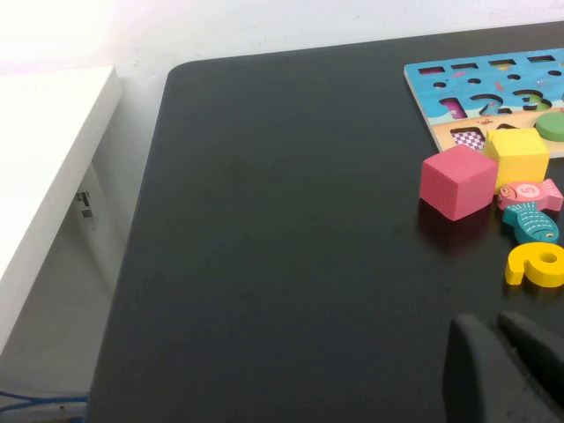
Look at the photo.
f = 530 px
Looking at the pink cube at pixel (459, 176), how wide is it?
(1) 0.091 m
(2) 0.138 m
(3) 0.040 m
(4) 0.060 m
(4) 0.060 m
